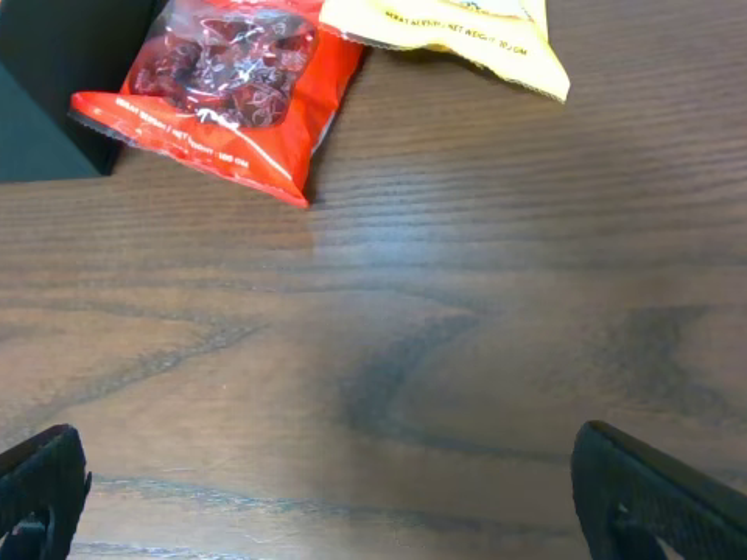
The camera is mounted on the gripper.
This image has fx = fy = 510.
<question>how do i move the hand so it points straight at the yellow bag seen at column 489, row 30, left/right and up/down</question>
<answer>right by 69 mm, up by 78 mm</answer>
